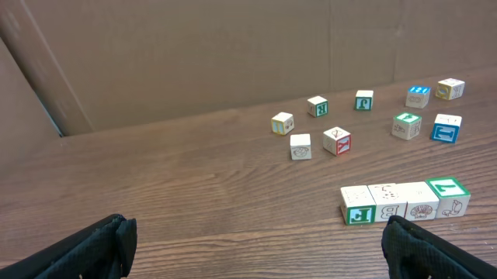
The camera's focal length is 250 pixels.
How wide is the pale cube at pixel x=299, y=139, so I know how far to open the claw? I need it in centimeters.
3 centimeters.
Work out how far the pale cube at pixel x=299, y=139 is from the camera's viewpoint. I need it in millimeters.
393 millimeters.
